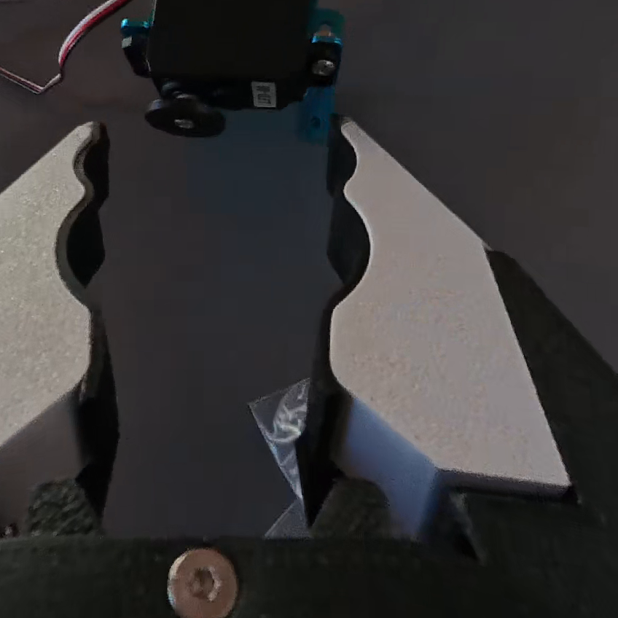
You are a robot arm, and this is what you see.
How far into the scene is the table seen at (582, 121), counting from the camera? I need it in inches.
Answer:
Around 7.9 in.
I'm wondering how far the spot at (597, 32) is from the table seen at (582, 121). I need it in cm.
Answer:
It's about 4.1 cm.
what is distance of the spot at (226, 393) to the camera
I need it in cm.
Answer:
Approximately 16.9 cm.
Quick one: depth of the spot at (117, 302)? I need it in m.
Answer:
I'd say 0.173 m.
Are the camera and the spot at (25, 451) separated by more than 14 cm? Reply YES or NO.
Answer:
NO
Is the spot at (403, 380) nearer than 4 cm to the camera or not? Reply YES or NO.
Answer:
NO
